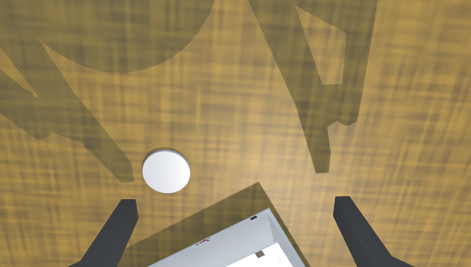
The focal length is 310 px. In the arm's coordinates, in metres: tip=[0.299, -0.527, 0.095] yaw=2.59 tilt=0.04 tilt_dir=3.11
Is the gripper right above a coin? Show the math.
Coin: at (166, 171)
Where the gripper would land: (234, 186)
Offset right in the image ≈ -0.031 m
Offset up in the image ≈ 0.010 m
Image right, in the arm's axes = (cos(yaw), sin(yaw)) = (cos(2.59), sin(2.59)) = (-0.852, 0.524)
Image up, in the arm's axes = (-sin(yaw), cos(yaw)) = (-0.524, -0.852)
Move = offset right * image right + offset up * image up = -0.031 * (-0.852, 0.524) + 0.010 * (-0.524, -0.852) = (0.021, -0.025) m
Goal = tip + move = (0.299, -0.527) + (0.021, -0.025) = (0.320, -0.552) m
Length of the move = sqrt(0.021^2 + (-0.025)^2) = 0.033 m
Lined up (within 0.02 m)? 0.033 >= 0.02, so no
